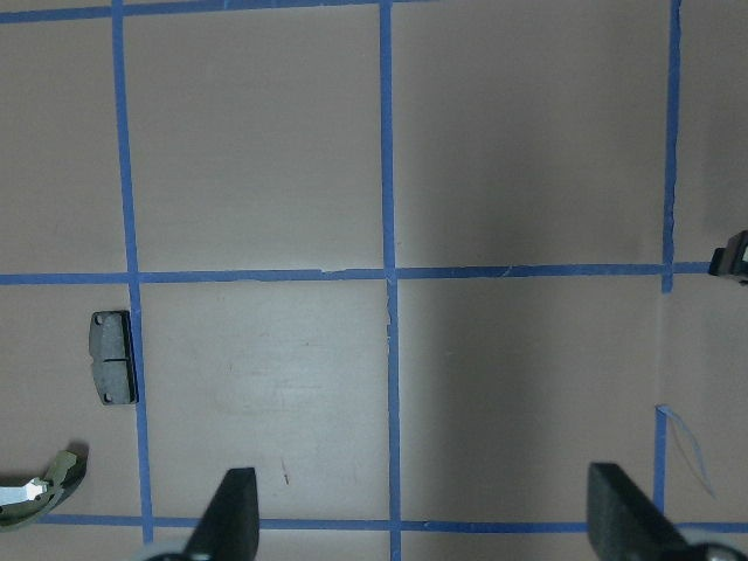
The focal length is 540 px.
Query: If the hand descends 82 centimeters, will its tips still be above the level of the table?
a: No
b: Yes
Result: a
